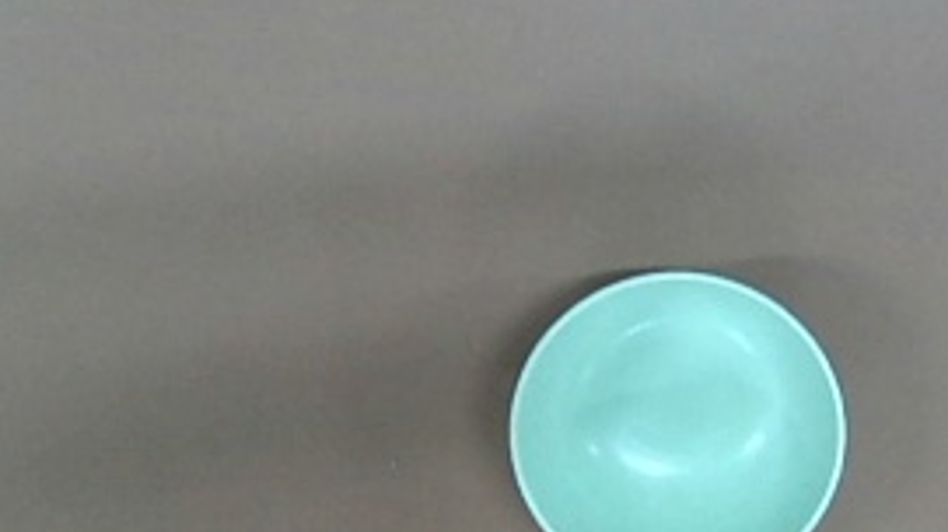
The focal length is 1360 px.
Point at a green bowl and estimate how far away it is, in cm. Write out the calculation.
Position in the image: (680, 418)
Endpoints: (512, 434), (844, 434)
Size in pixels = 844 − 512 = 332 px
Actual size ≈ 13.8 cm
Depth = focal length × actual size ÷ size in pixels = 1360 × 13.8 ÷ 332 = 56.5 cm
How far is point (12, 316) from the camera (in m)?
0.595
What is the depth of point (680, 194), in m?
0.586
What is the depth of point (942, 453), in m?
0.599
